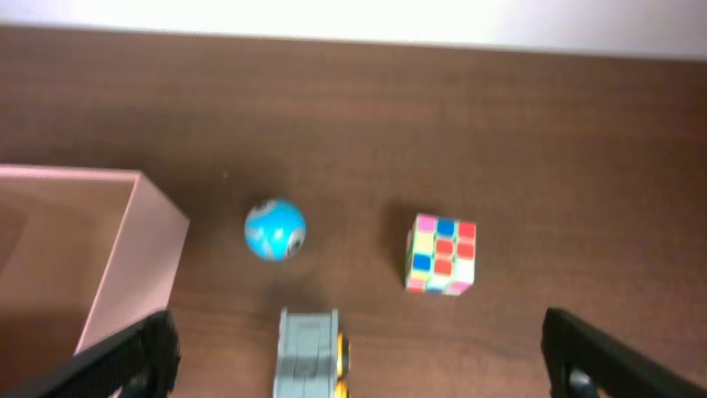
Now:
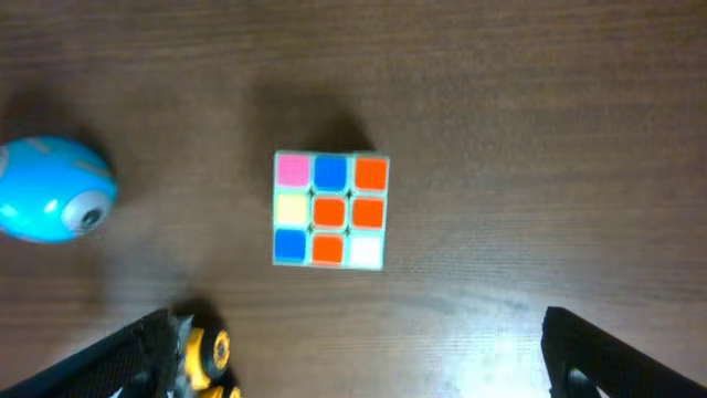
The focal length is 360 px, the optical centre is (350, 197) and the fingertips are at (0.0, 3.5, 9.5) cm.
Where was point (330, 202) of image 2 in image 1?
[445, 242]
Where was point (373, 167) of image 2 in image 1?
[468, 227]
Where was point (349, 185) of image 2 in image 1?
[455, 234]
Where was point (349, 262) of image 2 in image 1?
[455, 275]
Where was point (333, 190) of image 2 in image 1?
[447, 235]
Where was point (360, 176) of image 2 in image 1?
[461, 230]
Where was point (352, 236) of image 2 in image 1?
[457, 261]
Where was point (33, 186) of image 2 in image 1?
[275, 221]
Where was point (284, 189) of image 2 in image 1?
[421, 232]
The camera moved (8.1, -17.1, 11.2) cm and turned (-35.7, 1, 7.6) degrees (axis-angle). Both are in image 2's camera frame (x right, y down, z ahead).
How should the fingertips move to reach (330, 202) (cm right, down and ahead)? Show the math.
Match in image 1: (445, 242)
Lens distortion: small
Corrected for the turn = (445, 242) rotated by (35.7, -1, -7.6) degrees = (440, -14)
Shift in y = -14 − 202 = -216 px
Pixels from centre = -14 − 197 = -211 px
Depth = (focal length × move down − pixels from centre × move ahead) / shift = (360 × (-17.1) − (-211) × 11.2) / (-216) = (-6156 − (-2363.2)) / (-216) = -3792.8 / (-216) = 17.6 cm
Right of the camera = (x − centre x) × depth / focal length = (330 − 350) × 17.6 / 360 = -1.0 cm
Down from the camera = (y − centre y) × depth / focal length = (202 − 197) × 17.6 / 360 = 0.2 cm
From the fingertips = (right, down, depth) − fingertips = (-1.0, 0.2, 17.6) − (0.0, 3.5, 9.5) = (-1.0, -3.3, 8.1) cm
If I closed now, would that point be between the fingertips? no
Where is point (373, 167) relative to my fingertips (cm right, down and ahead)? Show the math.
Match in image 1: (468, 227)
Lens distortion: small
Corrected for the turn = (468, 227) rotated by (35.7, -1, -7.6) degrees = (468, -38)
Shift in y = -38 − 167 = -205 px
Pixels from centre = -38 − 197 = -235 px
Depth = (focal length × move down − pixels from centre × move ahead) / shift = (360 × (-17.1) − (-235) × 11.2) / (-205) = (-6156 − (-2632)) / (-205) = -3524 / (-205) = 17.2 cm
Right of the camera = (x − centre x) × depth / focal length = (373 − 350) × 17.2 / 360 = 1.1 cm
Down from the camera = (y − centre y) × depth / focal length = (167 − 197) × 17.2 / 360 = -1.4 cm
From the fingertips = (right, down, depth) − fingertips = (1.1, -1.4, 17.2) − (0.0, 3.5, 9.5) = (1.1, -4.9, 7.7) cm
If I closed now, would that point be between the fingertips? no
